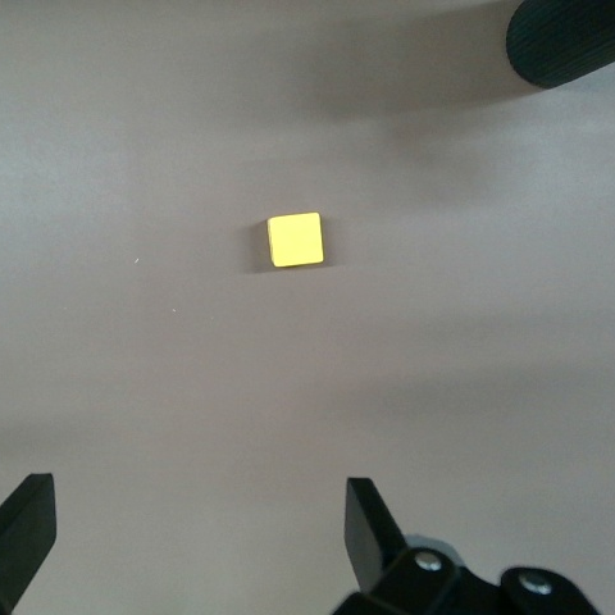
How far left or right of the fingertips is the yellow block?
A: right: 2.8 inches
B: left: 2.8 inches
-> A: right: 2.8 inches
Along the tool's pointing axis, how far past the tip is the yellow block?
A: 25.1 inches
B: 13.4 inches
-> B: 13.4 inches
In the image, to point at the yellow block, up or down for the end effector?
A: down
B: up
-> B: up
